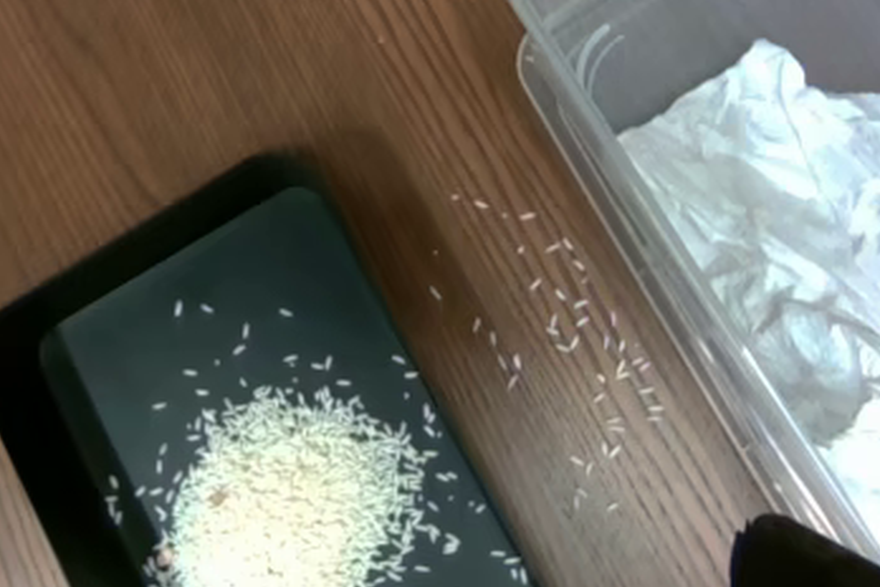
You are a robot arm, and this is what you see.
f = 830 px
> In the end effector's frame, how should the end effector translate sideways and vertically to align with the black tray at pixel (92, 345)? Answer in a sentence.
Aligning the claw with the black tray at pixel (92, 345) in the end effector's frame takes 12.5 centimetres left and 14.7 centimetres down.
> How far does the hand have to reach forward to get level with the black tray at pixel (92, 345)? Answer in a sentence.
Projected onto the approach axis, the distance from the fingertips to the black tray at pixel (92, 345) comes to 27.7 centimetres.
